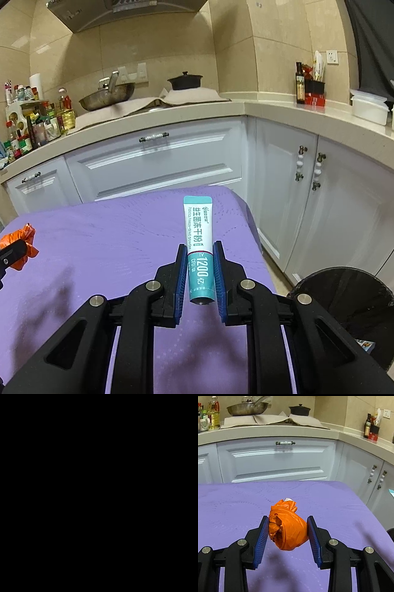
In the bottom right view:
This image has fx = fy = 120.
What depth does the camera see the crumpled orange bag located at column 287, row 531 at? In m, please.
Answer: 0.101m
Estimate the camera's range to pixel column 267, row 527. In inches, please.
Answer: 4.3in
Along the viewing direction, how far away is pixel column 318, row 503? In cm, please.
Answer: 35.5cm
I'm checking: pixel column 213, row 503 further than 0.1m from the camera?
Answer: yes
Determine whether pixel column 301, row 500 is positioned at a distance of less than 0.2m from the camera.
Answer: no
